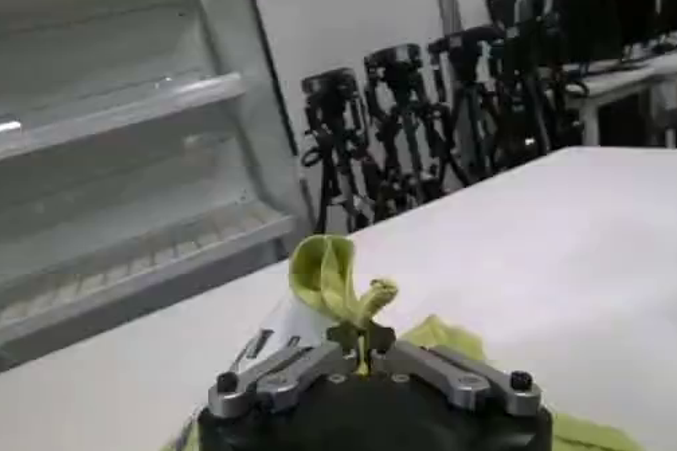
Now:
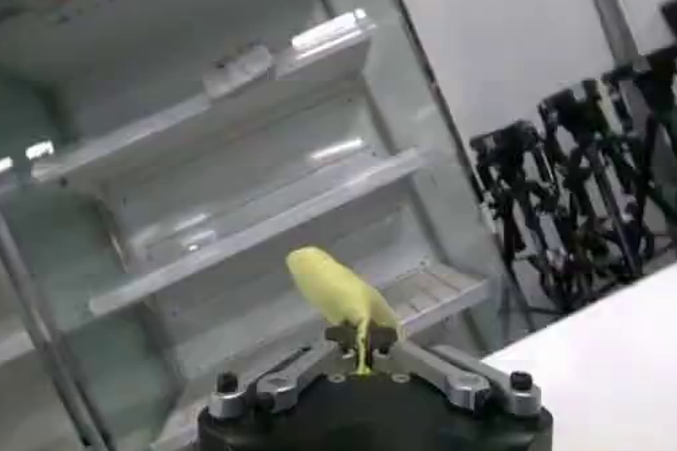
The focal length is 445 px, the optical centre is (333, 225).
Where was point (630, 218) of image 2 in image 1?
[431, 177]
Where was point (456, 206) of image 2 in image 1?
[272, 140]
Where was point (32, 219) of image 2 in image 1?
out of view
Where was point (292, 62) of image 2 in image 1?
out of view
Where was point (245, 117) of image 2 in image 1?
[47, 3]
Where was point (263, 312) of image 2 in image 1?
[59, 232]
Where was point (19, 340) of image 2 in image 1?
out of view
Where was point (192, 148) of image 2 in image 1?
out of view
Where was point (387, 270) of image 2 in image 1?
[205, 200]
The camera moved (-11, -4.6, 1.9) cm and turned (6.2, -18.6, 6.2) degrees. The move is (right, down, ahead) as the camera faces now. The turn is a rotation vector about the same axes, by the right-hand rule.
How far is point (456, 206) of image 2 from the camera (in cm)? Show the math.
In image 1: (272, 140)
Lens distortion: small
With the camera's turn undone = (272, 140) rotated by (-6.2, 18.6, -6.2) degrees = (411, 188)
Shift in x = 411 - 456 = -45 px
Pixels from centre = 411 - 333 = 78 px
Depth = (focal length * move right - pixels from centre * move ahead) / shift = (445 * (-11) - 78 * 1.9) / (-45) = (-4895 - 148.2) / (-45) = -5043.2 / (-45) = 112.1 cm
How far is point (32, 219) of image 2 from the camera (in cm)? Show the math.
In image 1: out of view, so can't triangulate
Estimated depth: about 100.3 cm
